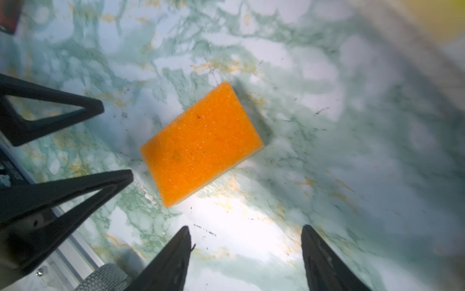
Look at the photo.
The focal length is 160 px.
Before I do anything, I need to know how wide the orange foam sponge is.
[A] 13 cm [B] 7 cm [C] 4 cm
B
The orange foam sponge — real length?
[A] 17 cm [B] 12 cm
B
